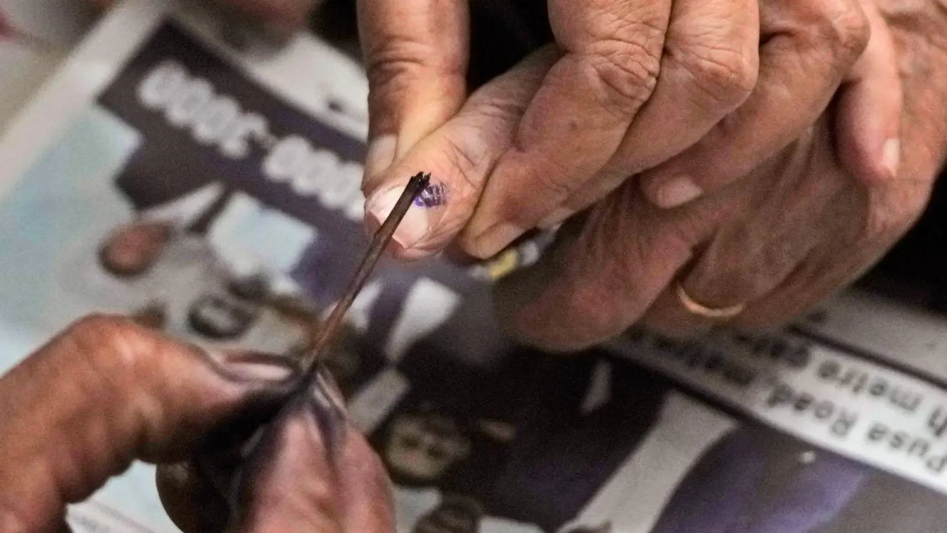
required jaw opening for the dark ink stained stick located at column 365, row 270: 0.1 inches.
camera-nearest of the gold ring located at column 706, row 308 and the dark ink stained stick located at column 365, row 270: The dark ink stained stick.
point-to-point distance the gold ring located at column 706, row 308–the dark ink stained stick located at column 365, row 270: 4.1 inches.
